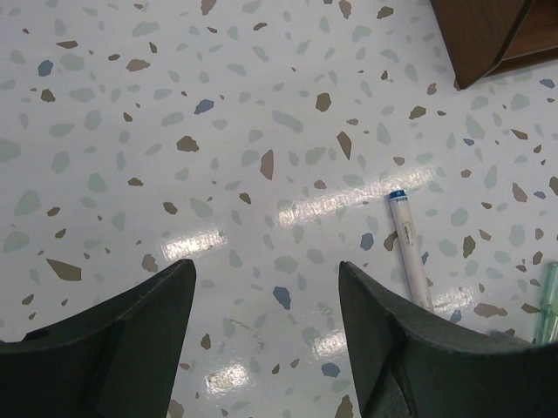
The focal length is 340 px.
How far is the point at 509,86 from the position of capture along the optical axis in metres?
0.33

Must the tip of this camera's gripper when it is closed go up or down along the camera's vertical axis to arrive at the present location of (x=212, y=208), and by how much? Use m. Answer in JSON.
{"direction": "up", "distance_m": 0.027}

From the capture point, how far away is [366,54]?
327 mm

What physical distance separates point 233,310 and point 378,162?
0.19 meters

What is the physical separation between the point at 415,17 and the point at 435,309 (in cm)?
28.3

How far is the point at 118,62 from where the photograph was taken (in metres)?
0.31

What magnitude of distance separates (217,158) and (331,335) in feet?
0.60

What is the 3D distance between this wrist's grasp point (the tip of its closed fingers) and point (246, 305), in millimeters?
153

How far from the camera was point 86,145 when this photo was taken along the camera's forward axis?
0.30 m

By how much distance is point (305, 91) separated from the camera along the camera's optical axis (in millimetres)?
317

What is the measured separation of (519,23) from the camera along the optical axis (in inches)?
10.08

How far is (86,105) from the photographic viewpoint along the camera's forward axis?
30.0cm

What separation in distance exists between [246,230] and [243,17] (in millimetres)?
203

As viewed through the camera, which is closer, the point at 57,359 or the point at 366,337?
the point at 57,359

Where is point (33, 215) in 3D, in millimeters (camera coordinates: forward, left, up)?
(285, 213, -3)

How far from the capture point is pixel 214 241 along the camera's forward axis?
0.29 meters

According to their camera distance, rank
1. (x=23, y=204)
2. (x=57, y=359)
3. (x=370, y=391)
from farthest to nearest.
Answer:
(x=23, y=204) > (x=370, y=391) > (x=57, y=359)

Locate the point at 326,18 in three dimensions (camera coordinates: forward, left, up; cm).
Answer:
(32.9, -4.1, 18.8)

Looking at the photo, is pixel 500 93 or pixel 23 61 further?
pixel 500 93

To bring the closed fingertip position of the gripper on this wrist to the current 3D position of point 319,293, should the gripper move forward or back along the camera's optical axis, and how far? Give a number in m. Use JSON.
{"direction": "forward", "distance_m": 0.146}

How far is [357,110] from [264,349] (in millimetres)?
231

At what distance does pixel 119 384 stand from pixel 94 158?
0.27 meters

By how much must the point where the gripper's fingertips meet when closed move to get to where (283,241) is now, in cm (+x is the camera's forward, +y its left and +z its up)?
(15.0, -0.7, -0.2)

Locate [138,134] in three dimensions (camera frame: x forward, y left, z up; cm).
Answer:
(30.0, 13.0, 6.9)

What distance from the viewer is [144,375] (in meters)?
0.09

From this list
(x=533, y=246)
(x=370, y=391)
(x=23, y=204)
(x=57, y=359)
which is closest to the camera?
(x=57, y=359)

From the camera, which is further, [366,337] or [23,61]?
[23,61]
